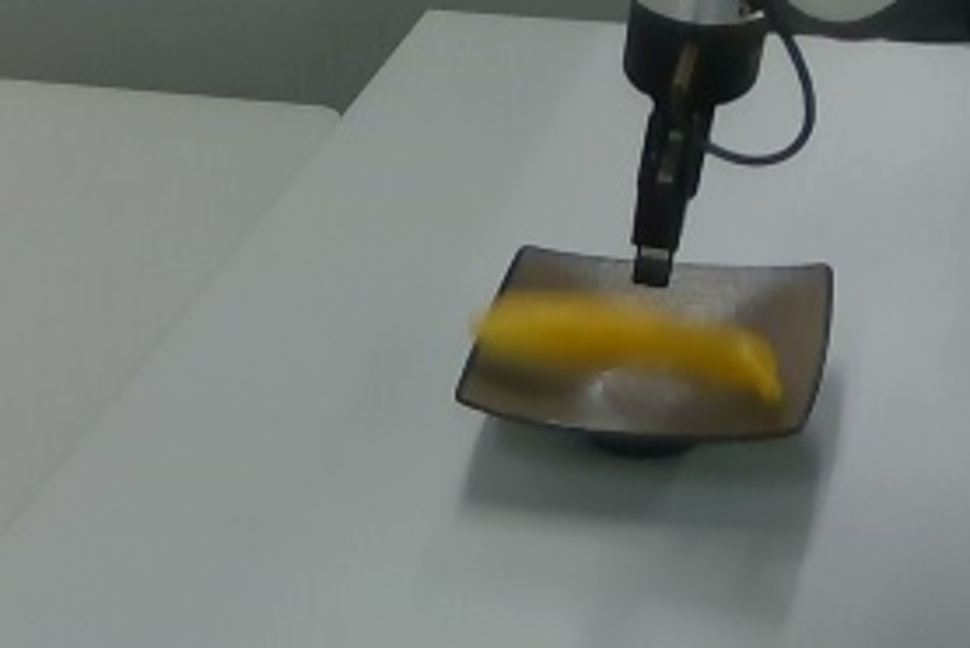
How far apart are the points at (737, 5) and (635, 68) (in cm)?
7.5
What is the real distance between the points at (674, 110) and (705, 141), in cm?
3.8
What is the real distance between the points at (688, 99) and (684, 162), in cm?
4.3
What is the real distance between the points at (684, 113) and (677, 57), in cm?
3.4
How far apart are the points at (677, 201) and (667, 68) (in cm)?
7.2
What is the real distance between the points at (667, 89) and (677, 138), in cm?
3.0
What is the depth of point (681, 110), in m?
1.16
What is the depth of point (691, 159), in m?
1.19
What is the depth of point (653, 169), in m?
1.16
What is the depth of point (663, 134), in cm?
117.0
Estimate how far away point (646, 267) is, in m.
1.24
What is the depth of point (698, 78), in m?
1.15
